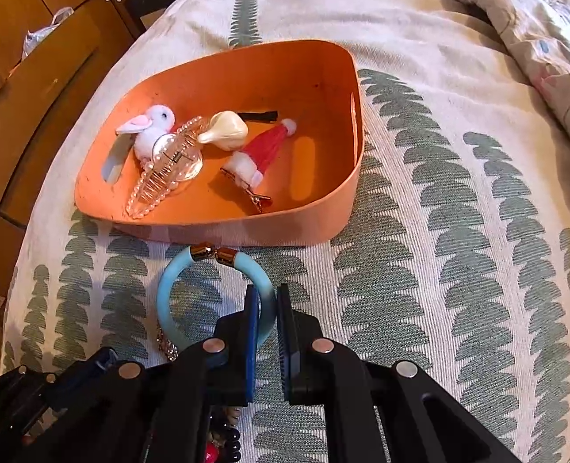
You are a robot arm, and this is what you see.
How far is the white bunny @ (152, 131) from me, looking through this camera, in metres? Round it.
Roughly 0.20 m from the viewpoint.
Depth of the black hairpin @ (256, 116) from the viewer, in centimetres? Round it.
I'd estimate 22 cm.
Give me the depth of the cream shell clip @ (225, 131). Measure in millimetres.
Approximately 196 mm.
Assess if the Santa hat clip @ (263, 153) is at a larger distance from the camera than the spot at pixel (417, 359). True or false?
True.
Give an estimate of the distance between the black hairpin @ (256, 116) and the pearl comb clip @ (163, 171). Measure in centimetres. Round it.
Roughly 9 cm.
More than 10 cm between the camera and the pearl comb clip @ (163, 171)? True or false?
True.
